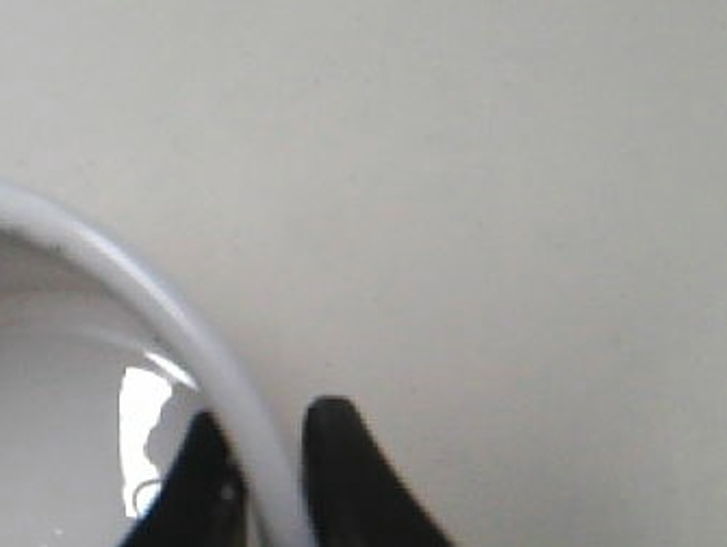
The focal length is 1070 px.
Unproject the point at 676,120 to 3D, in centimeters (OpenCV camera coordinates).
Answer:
(6.5, -3.2, 22.9)

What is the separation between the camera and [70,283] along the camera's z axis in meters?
0.143

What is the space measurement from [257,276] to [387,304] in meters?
0.026

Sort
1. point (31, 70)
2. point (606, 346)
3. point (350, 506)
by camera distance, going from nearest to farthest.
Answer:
1. point (350, 506)
2. point (31, 70)
3. point (606, 346)

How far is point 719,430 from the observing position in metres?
0.223

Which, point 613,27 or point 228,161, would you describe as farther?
point 613,27

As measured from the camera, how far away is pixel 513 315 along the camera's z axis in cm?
21.6

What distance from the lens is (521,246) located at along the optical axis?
0.218 meters

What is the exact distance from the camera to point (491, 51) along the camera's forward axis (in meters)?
0.222

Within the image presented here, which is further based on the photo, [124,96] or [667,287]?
[667,287]

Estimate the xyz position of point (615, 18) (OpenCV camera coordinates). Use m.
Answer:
(0.053, -0.054, 0.229)

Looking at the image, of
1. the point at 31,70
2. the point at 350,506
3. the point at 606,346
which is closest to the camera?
the point at 350,506

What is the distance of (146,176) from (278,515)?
11.9 cm

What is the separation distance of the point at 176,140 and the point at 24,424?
0.235ft

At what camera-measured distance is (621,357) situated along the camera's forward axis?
0.220m

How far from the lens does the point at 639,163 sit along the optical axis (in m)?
0.226

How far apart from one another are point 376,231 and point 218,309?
0.035 meters

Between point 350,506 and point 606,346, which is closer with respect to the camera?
point 350,506

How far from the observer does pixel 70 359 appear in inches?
6.03

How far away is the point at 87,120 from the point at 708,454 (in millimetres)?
138

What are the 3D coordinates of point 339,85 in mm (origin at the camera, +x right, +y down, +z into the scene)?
(-5, -38, 214)

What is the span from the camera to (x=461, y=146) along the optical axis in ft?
0.715
